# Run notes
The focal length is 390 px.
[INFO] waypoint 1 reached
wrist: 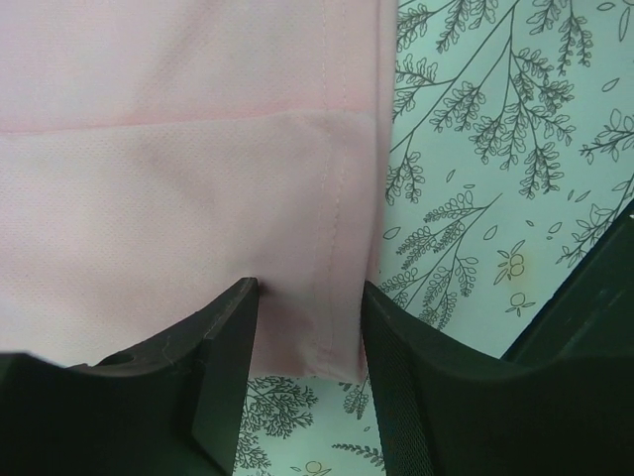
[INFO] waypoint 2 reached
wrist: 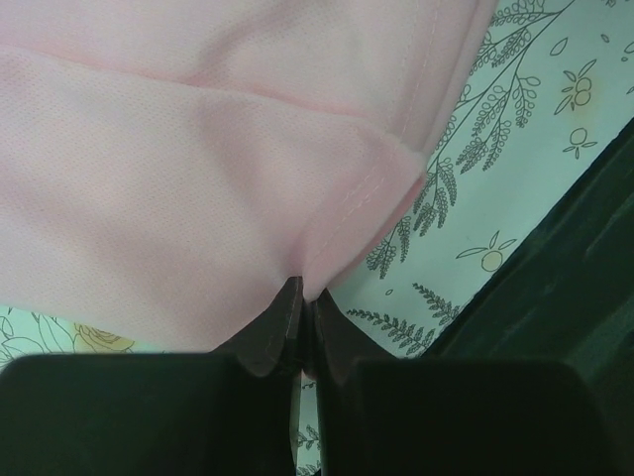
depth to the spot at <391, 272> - 0.15 m
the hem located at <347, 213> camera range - 0.14 m
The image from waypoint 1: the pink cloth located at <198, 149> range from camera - 0.14 m
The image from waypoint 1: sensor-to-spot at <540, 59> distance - 0.13 m
